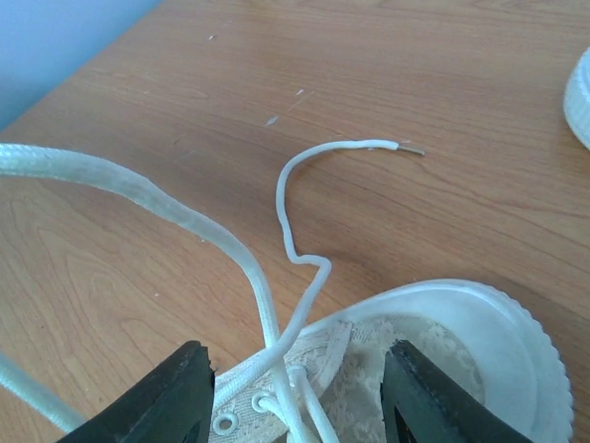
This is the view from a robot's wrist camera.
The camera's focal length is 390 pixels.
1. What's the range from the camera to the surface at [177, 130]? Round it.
38 centimeters.
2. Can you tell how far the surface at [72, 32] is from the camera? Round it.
61 centimeters.
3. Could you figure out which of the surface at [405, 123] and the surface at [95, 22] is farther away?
The surface at [95, 22].
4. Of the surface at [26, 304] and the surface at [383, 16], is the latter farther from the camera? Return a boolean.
True
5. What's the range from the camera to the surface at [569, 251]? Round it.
19 centimeters.
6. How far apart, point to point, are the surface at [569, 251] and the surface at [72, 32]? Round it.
71 centimeters.
